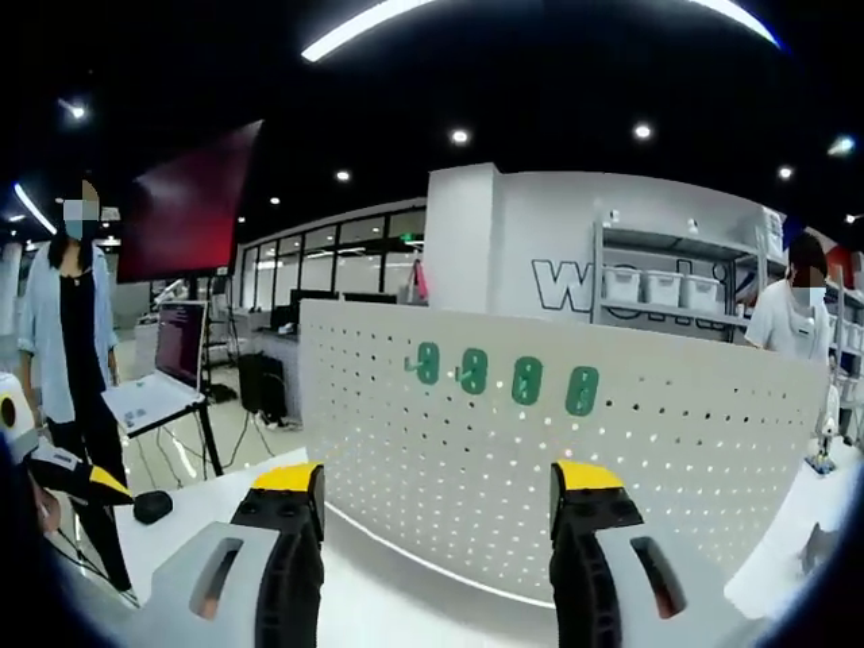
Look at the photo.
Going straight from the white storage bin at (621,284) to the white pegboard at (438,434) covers 1.981 m.
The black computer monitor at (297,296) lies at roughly 2.665 m from the camera.
